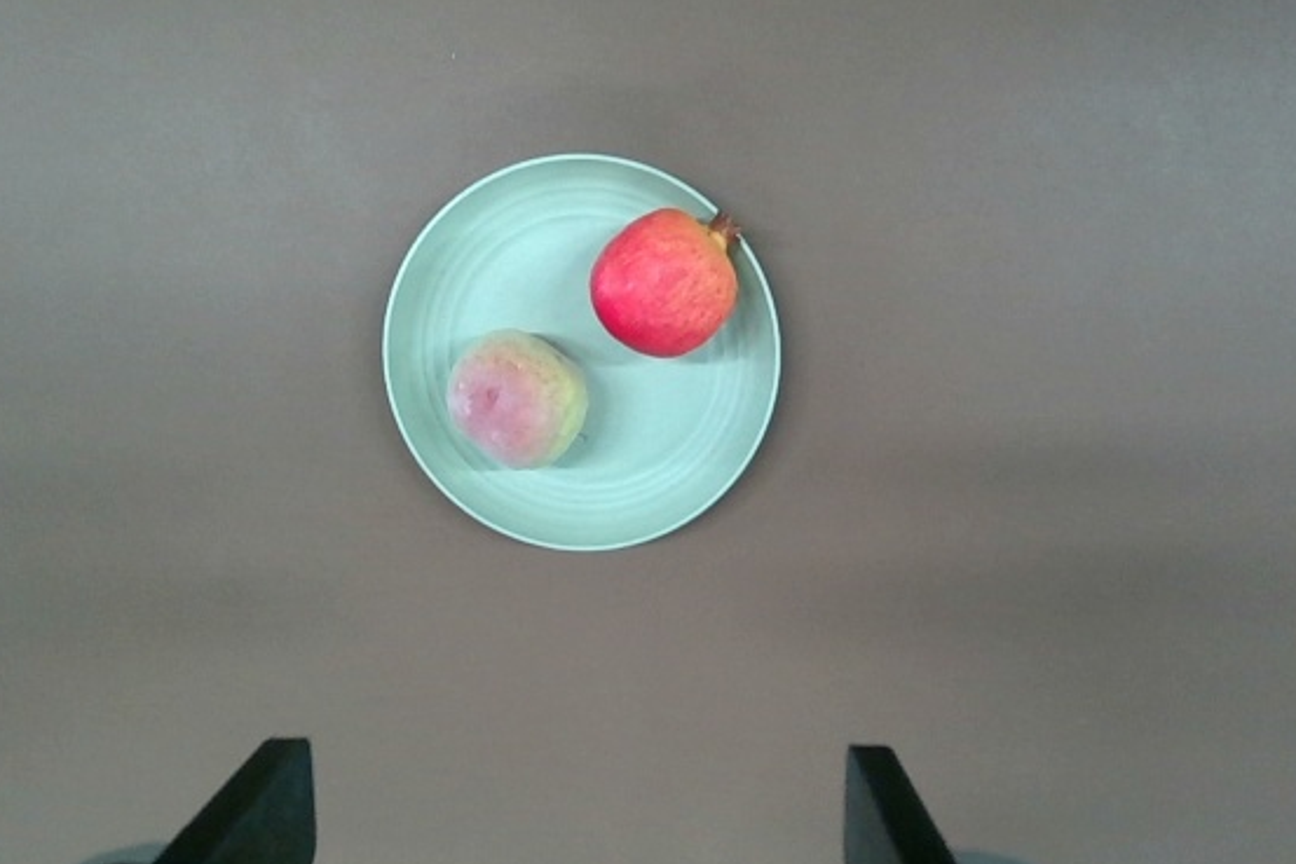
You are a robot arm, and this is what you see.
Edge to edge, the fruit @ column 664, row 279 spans 7.6 centimetres.
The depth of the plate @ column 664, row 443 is 54.2 centimetres.
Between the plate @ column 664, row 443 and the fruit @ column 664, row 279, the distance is 12.0 centimetres.
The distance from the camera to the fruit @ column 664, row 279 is 45.6 centimetres.
